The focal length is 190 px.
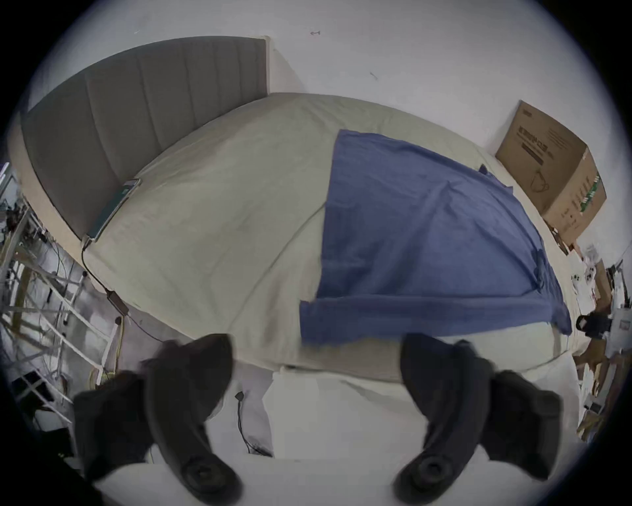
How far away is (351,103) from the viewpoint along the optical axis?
686 millimetres

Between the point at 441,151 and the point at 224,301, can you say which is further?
the point at 441,151

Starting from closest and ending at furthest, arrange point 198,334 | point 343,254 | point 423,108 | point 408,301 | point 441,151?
point 198,334, point 408,301, point 343,254, point 441,151, point 423,108

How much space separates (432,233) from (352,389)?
22.2 centimetres

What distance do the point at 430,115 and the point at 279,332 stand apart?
4.124 feet

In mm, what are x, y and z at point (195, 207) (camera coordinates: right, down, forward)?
(-172, -66, 226)

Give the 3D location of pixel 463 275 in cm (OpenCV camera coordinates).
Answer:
(19.2, 2.8, 19.4)

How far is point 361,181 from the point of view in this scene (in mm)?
284

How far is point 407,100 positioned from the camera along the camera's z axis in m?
0.73

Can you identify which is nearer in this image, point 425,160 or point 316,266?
point 316,266

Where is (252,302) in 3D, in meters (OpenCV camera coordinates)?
(-0.058, 0.045, 0.161)

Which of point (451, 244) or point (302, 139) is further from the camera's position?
point (302, 139)

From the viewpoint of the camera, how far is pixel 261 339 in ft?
0.48

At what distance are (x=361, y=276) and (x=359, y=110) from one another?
29.56 inches

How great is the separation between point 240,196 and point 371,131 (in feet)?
1.40

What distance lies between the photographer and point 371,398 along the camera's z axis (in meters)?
0.12

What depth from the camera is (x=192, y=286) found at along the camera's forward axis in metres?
0.16

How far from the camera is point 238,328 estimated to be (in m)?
0.15

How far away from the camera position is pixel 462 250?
219 mm

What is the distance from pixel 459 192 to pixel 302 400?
0.45 meters

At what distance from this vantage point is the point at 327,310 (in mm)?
162

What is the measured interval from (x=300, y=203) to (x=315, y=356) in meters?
0.18

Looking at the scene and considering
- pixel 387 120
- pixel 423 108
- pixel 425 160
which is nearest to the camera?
pixel 425 160
